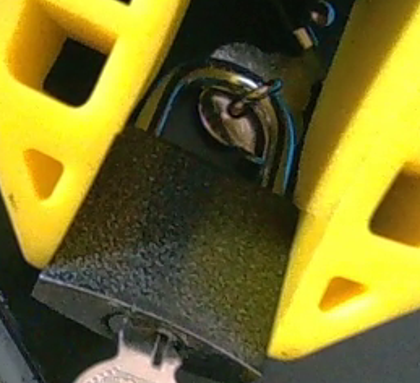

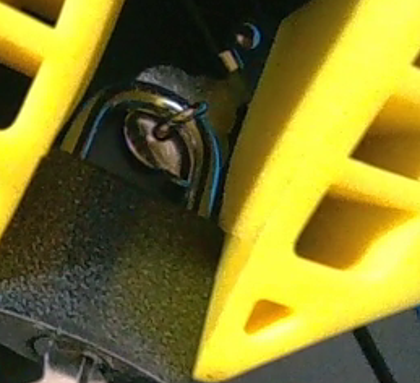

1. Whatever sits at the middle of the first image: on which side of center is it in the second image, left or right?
Left
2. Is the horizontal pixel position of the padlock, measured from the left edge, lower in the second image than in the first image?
Yes
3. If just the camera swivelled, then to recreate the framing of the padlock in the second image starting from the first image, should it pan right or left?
Right
